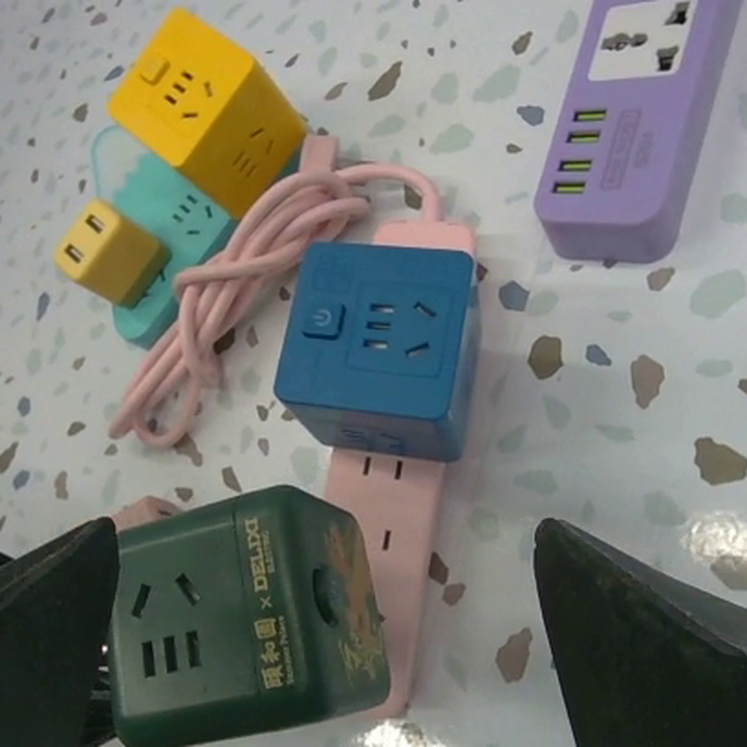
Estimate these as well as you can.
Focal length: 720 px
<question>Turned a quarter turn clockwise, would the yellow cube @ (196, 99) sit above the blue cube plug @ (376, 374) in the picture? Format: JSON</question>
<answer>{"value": "yes"}</answer>
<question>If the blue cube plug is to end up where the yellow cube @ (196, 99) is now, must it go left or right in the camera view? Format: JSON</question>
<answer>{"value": "left"}</answer>
